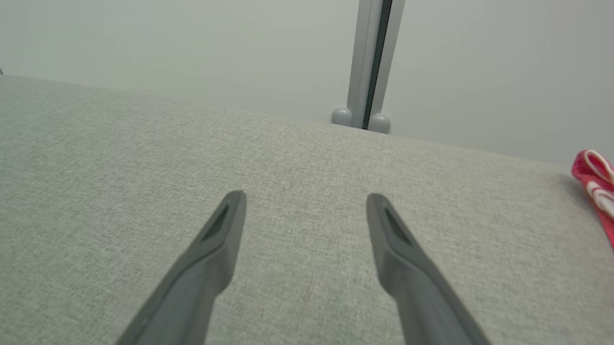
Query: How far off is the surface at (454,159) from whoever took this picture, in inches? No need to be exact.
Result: 10 inches
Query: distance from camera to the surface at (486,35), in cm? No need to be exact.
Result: 44 centimeters
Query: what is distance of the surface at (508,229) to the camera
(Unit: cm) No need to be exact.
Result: 18 centimeters
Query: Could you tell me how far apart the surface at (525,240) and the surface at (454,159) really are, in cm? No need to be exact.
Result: 9 centimeters
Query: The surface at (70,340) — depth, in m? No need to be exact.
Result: 0.12 meters
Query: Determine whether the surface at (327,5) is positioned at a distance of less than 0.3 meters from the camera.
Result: no
